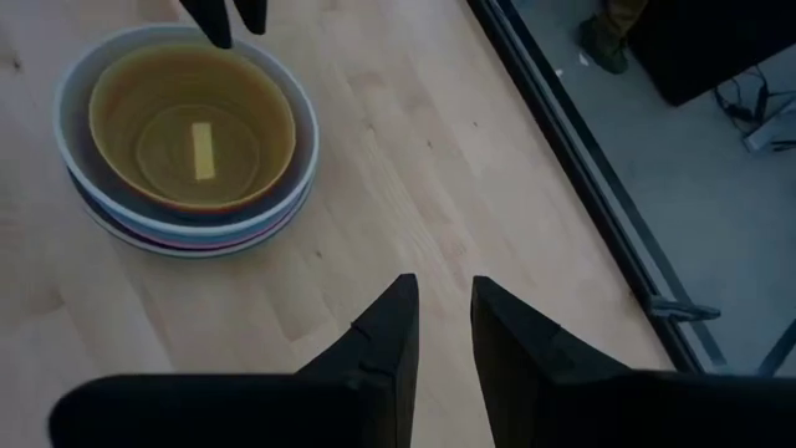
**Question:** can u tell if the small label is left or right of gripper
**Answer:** left

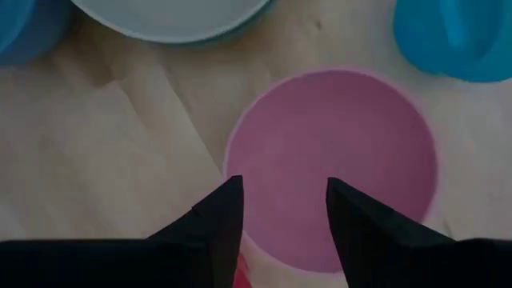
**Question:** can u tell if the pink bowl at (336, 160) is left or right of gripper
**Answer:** right

